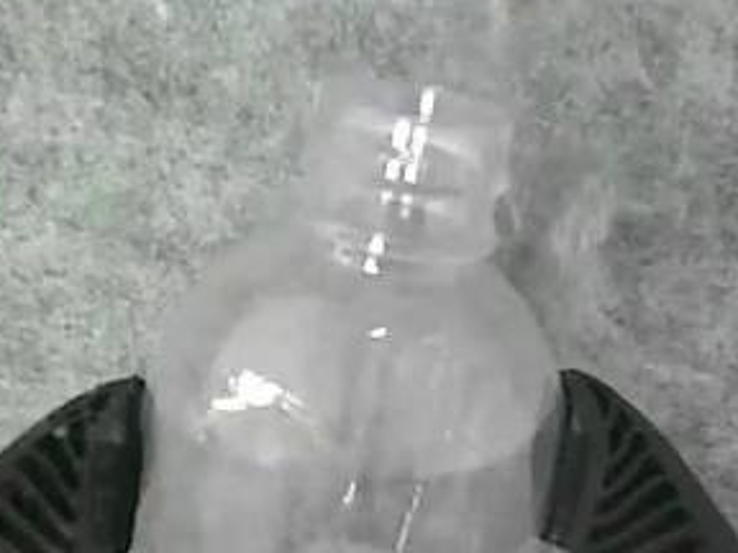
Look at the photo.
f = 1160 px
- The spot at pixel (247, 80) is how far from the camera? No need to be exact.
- Its depth is about 16 centimetres.
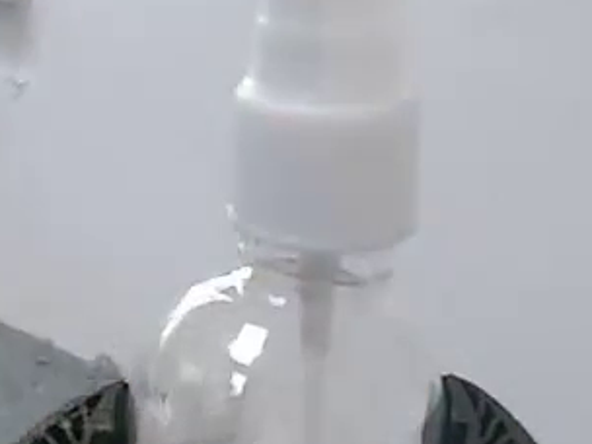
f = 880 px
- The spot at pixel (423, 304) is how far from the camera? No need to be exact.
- Its depth is about 55 centimetres.
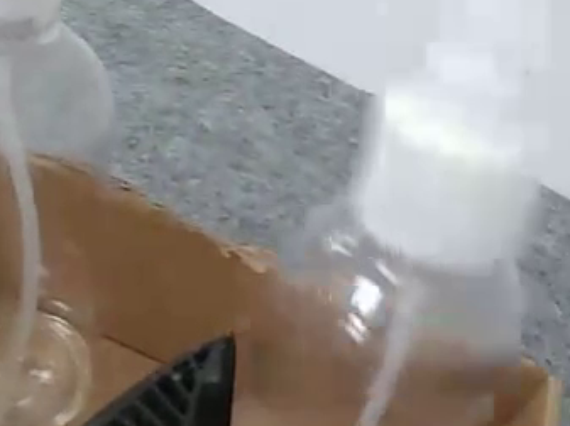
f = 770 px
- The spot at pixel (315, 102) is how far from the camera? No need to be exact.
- Its depth is about 32 centimetres.
